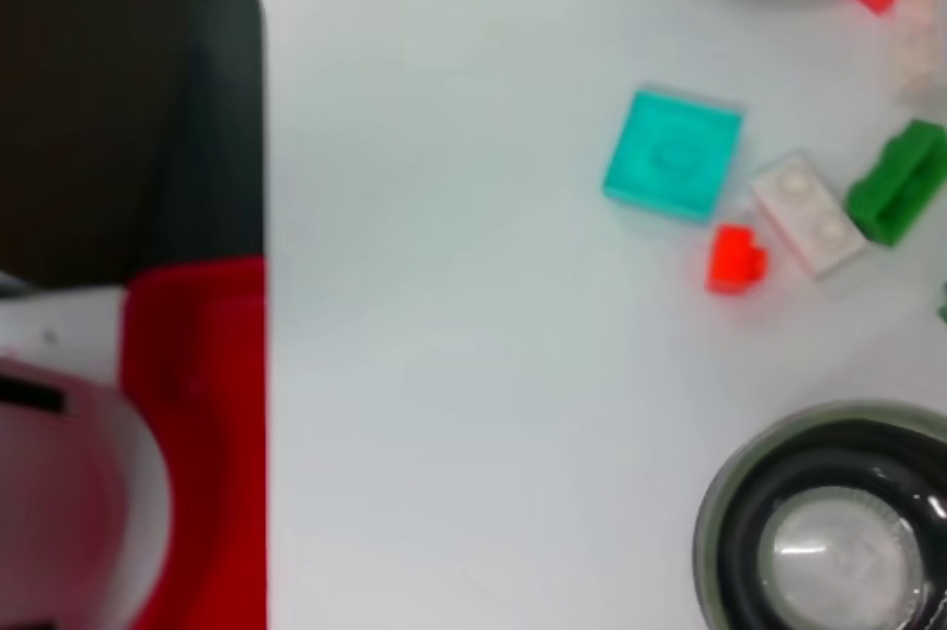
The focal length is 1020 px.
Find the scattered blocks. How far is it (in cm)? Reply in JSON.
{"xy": [675, 151], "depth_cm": 29.9}
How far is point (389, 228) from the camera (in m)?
0.318
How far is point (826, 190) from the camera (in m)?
0.288
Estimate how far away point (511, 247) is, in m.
0.308
